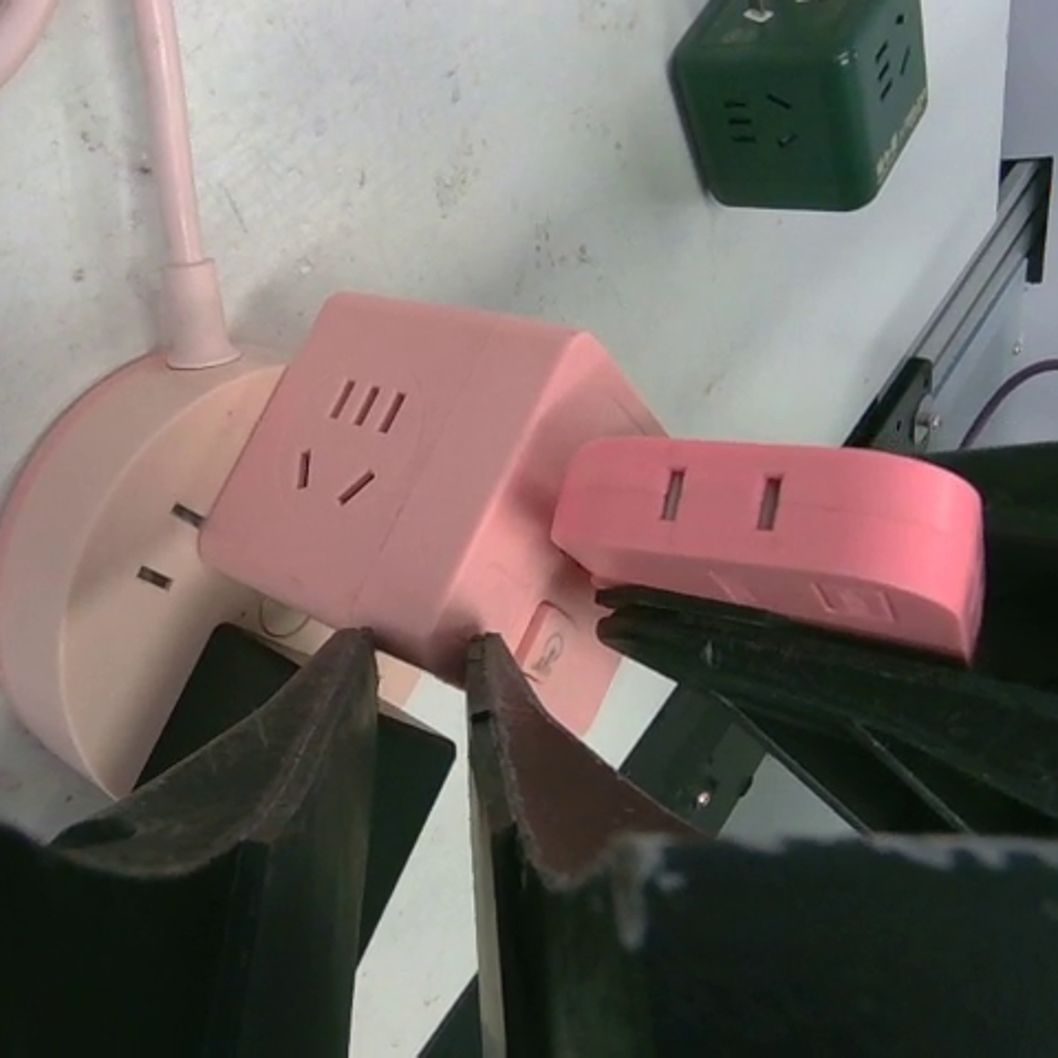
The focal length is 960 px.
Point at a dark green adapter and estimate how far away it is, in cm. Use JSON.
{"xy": [794, 71], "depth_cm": 27.2}
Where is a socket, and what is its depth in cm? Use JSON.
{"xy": [106, 596], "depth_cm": 17.1}
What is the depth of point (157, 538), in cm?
17.6
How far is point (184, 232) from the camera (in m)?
0.185
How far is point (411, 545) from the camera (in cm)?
14.8
